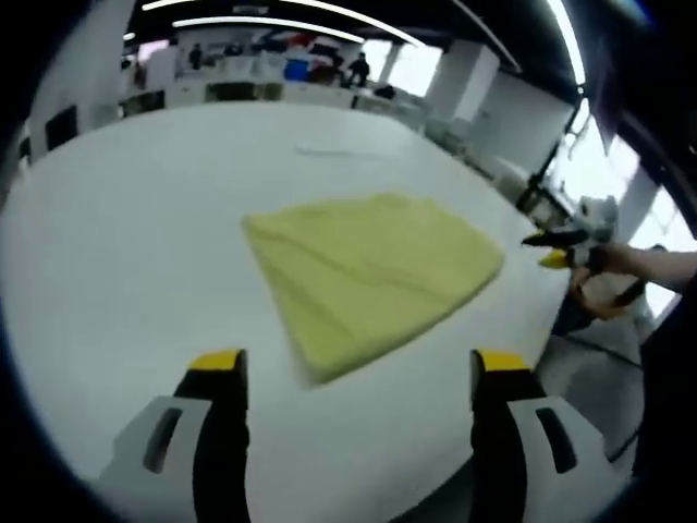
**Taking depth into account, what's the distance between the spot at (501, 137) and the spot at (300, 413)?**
approx. 550.2 centimetres

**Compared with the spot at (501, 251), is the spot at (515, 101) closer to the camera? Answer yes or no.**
no

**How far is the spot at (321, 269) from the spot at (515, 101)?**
approx. 556.2 centimetres

